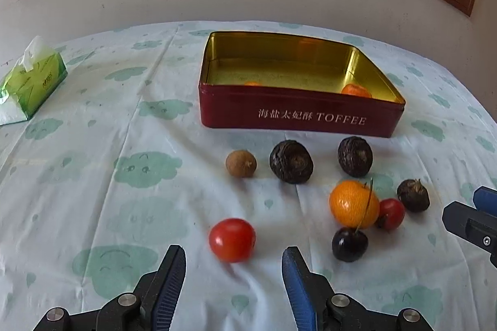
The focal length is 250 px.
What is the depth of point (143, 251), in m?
0.174
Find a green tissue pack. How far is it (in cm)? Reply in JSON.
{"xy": [39, 71], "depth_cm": 28.3}
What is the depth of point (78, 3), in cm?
50.3
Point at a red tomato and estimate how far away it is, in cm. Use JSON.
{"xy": [232, 238], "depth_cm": 15.7}
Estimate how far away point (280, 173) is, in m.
0.202
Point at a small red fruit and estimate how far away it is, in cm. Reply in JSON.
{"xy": [391, 211], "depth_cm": 17.3}
